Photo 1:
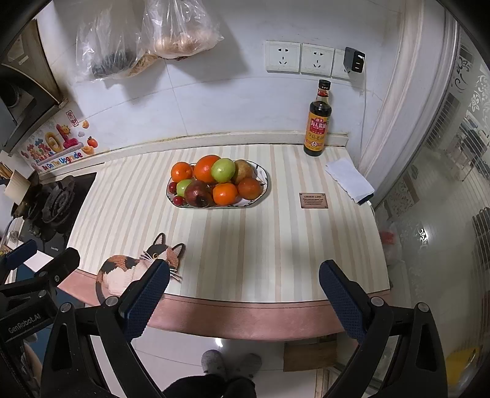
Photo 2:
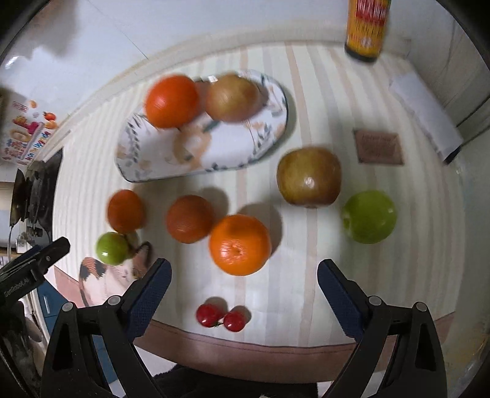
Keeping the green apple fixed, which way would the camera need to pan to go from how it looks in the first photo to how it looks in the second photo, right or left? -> Left
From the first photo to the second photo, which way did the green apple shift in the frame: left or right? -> Right
